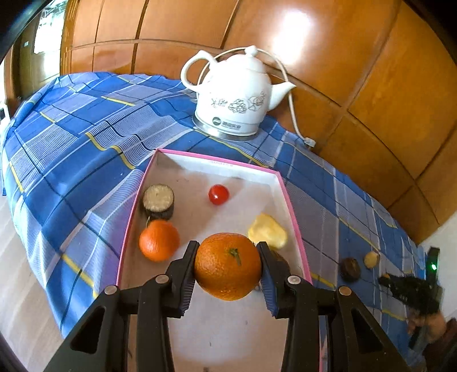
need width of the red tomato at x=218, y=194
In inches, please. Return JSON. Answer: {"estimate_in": 1.0}
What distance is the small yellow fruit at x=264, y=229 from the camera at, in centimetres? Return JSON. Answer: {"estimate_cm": 18.8}
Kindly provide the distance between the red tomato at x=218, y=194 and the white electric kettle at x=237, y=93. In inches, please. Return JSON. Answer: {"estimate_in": 7.7}
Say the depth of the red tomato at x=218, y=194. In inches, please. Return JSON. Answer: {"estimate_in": 8.4}
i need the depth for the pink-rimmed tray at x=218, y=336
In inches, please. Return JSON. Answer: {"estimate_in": 5.1}
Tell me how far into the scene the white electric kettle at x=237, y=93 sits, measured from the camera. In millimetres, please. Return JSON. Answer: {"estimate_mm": 274}
